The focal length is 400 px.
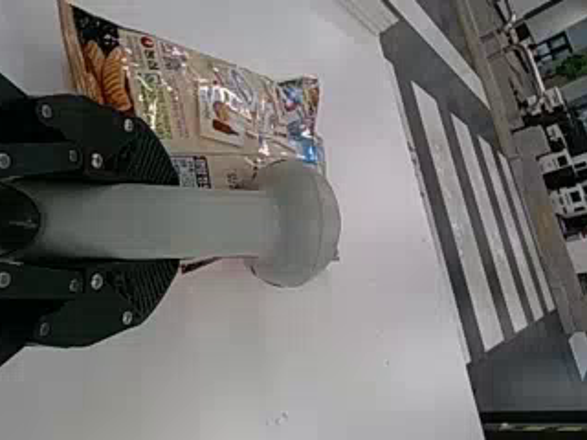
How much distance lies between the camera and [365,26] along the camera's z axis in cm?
67.2

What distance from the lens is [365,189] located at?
497mm

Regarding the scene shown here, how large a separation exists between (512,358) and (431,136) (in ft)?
6.496

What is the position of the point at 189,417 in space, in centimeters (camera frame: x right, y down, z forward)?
(-6.2, 11.9, 24.0)

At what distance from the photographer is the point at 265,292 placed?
1.036 feet

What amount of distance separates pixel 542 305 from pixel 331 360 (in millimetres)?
5382

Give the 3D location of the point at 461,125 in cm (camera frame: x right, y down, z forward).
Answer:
(183.3, -103.3, 429.5)

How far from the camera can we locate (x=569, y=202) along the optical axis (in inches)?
302.65

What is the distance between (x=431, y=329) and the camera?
20.39 inches

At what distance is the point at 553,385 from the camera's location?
4.011m

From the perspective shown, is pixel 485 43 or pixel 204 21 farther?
pixel 485 43

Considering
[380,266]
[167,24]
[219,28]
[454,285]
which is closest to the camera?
[167,24]

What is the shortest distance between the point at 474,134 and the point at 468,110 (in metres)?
0.357

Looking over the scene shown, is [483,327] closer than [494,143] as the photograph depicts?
Yes

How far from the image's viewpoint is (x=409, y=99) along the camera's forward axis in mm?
3185

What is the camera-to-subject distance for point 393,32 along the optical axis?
3.428 meters

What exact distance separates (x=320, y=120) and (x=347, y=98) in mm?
97

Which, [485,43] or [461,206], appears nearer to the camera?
[461,206]

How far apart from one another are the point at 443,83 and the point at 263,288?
177.09 inches

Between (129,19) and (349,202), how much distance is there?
27.7 centimetres

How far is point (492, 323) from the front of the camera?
3.125m

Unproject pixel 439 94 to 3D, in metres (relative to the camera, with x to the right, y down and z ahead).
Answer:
(1.462, -1.262, 3.946)

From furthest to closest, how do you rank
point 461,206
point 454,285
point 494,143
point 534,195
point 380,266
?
point 534,195, point 494,143, point 461,206, point 454,285, point 380,266
